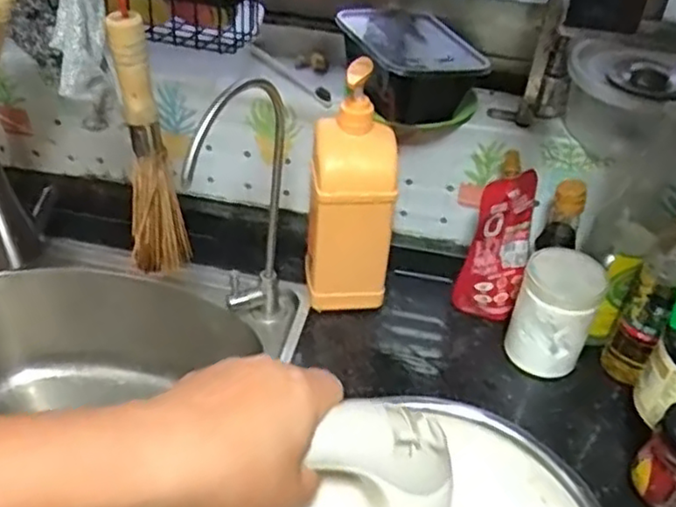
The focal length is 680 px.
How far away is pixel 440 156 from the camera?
2.541 feet

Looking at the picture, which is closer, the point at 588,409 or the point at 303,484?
the point at 303,484

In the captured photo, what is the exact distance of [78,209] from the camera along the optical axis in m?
0.865

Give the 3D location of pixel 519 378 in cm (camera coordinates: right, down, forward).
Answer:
(20.0, 13.7, 74.3)

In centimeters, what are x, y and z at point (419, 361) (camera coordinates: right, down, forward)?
(9.2, 12.3, 76.8)

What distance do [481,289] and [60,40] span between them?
1.669ft

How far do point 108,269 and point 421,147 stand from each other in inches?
16.54

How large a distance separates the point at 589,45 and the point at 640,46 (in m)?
0.052

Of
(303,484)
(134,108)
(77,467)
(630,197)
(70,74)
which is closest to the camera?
(77,467)

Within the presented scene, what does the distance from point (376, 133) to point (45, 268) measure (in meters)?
0.450

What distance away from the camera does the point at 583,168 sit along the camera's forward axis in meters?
0.745

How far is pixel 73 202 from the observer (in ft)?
2.830

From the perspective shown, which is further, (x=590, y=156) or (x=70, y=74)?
(x=590, y=156)

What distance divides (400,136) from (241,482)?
0.534m

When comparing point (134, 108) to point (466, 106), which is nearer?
point (134, 108)

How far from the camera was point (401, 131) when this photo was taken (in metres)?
0.752

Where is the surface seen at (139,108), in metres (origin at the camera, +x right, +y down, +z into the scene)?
(-0.174, -0.127, 0.594)

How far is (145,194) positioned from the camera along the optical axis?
624 millimetres

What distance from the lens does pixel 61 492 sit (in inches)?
10.27

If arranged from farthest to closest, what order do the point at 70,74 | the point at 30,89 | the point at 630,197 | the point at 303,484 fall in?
the point at 30,89
the point at 630,197
the point at 70,74
the point at 303,484

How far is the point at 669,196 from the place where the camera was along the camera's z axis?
0.726 meters

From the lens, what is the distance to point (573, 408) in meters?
0.718

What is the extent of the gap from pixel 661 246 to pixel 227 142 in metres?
0.491
